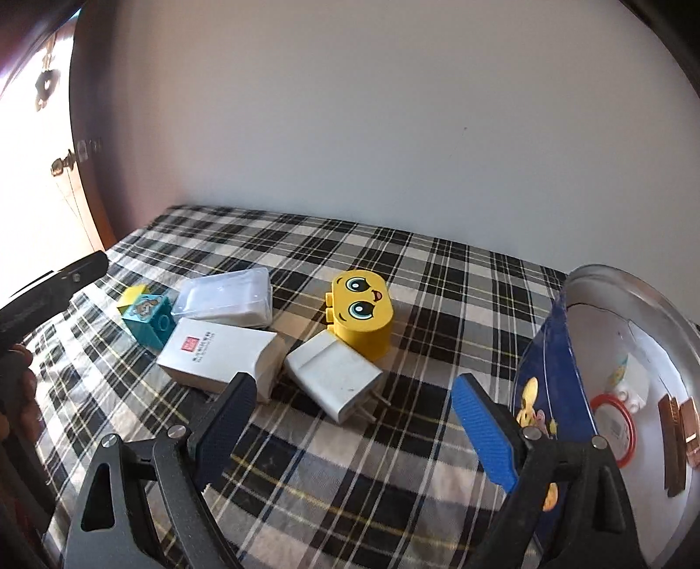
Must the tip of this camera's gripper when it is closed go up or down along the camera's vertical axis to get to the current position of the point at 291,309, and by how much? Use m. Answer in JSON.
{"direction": "up", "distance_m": 0.030}

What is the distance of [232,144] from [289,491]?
422 millimetres

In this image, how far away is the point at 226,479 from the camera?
111mm

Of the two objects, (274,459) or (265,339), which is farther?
(265,339)

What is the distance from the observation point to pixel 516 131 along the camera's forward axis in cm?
19.9

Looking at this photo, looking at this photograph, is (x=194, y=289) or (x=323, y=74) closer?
(x=194, y=289)

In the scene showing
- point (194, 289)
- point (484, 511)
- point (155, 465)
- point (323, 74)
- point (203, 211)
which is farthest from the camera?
point (203, 211)

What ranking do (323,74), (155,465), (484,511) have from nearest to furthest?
(155,465) < (484,511) < (323,74)

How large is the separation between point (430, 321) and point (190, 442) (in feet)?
0.60

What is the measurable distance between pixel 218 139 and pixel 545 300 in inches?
19.21

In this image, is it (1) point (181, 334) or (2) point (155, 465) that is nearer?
(2) point (155, 465)

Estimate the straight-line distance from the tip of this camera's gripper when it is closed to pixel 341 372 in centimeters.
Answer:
1.8

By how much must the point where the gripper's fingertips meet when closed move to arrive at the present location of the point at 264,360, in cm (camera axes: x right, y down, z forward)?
(-5.1, -0.3, 1.5)

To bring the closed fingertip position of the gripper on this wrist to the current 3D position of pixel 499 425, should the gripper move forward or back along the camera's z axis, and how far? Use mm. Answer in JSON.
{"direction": "back", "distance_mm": 60}

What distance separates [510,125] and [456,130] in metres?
0.06

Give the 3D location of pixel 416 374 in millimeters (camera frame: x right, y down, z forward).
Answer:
(42, 48, 167)

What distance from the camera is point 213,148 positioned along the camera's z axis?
0.34 metres

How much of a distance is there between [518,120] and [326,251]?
0.840 feet

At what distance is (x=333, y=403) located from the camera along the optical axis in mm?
132

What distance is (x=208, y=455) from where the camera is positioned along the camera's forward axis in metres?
0.06

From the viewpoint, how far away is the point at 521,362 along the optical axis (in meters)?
0.16

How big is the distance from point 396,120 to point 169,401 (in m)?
0.33

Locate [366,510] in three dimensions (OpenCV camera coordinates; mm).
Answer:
(7, 103, 104)

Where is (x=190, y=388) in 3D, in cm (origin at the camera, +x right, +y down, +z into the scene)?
(-11.0, 5.9, 15.3)

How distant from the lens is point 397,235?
0.31 metres

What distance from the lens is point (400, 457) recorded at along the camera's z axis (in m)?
0.13

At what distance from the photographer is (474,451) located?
0.408 ft
